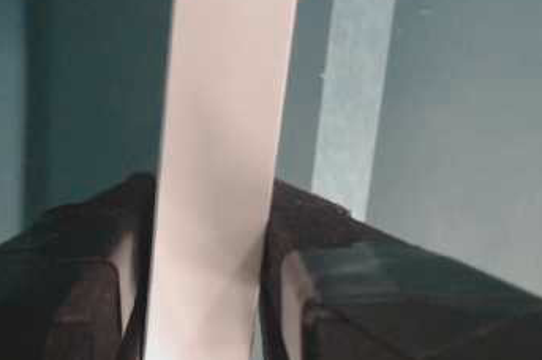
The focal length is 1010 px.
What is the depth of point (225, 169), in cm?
13.2
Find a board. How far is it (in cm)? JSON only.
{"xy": [245, 11], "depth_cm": 12.6}
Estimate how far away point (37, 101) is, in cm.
20.3
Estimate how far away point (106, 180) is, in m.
0.207
